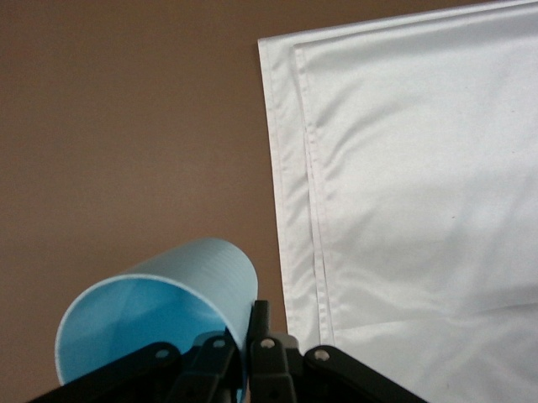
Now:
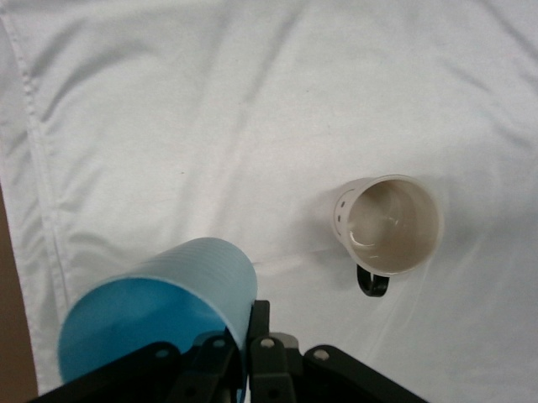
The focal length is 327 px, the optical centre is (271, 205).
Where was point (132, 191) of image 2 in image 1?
[402, 233]
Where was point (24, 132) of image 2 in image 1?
[304, 176]
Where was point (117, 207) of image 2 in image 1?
[386, 248]
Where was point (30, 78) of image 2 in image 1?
[315, 128]
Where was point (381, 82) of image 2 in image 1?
out of view
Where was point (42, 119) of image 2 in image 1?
[324, 165]
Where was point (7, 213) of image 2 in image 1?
[281, 251]
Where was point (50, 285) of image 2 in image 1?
[316, 319]
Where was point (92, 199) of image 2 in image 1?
[363, 240]
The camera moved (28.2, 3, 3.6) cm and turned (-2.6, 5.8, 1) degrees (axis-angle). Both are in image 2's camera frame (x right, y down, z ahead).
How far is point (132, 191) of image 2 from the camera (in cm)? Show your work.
In image 1: (402, 233)
Lens distortion: small
With the camera's turn undone = (402, 233) rotated by (2.6, -5.8, -1) degrees = (365, 215)
Parallax in x = 365 - 132 = 233 px
Pixels from centre = 365 - 271 = 94 px
Depth = (focal length * move right - pixels from centre * move ahead) / parallax = (327 * 28.2 - 94 * 3.6) / 233 = (9221.4 - 338.4) / 233 = 8883 / 233 = 38.1 cm
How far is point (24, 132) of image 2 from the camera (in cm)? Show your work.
In image 1: (304, 176)
Lens distortion: small
With the camera's turn undone = (304, 176) rotated by (2.6, -5.8, -1) degrees = (270, 161)
Parallax in x = 270 - 24 = 246 px
Pixels from centre = 270 - 271 = -1 px
Depth = (focal length * move right - pixels from centre * move ahead) / parallax = (327 * 28.2 - (-1) * 3.6) / 246 = (9221.4 - (-3.6)) / 246 = 9225 / 246 = 37.5 cm
